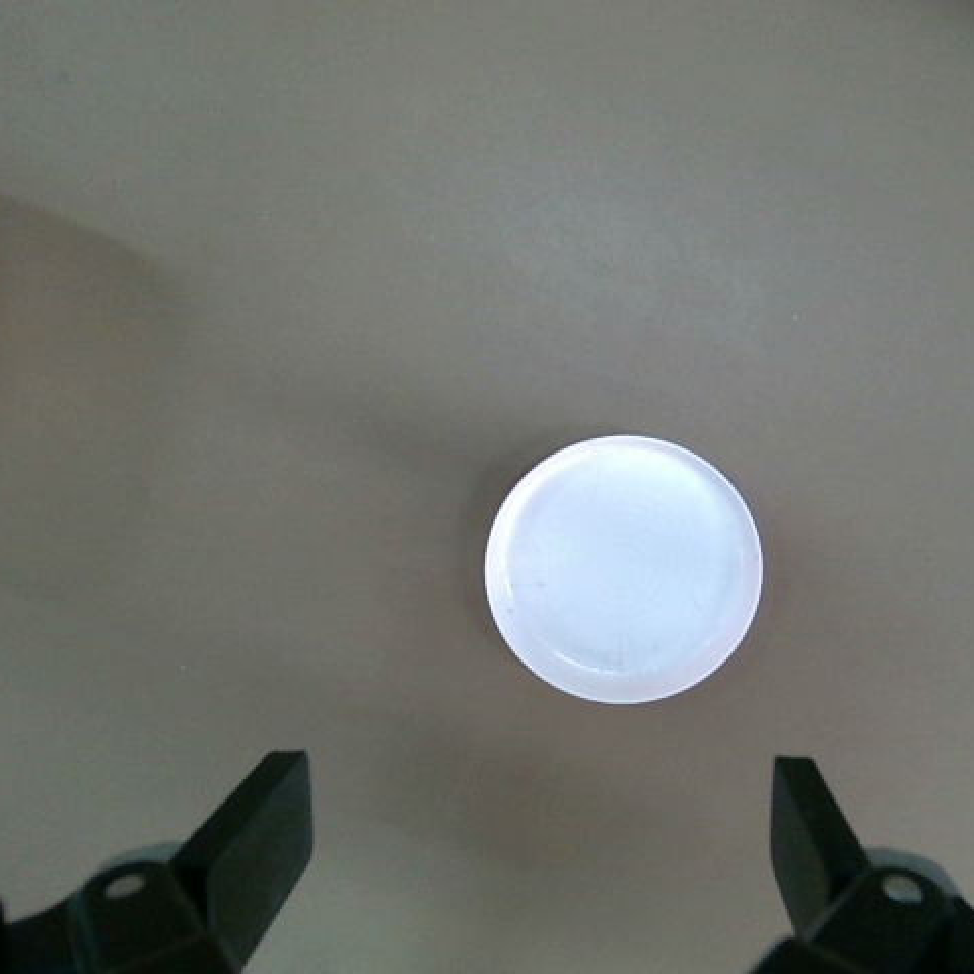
1. Please work out how wide the plate at (625,557) is.
I'd estimate 18.3 centimeters.
2. What's the camera depth reading for the plate at (625,557)?
About 53.2 centimeters.
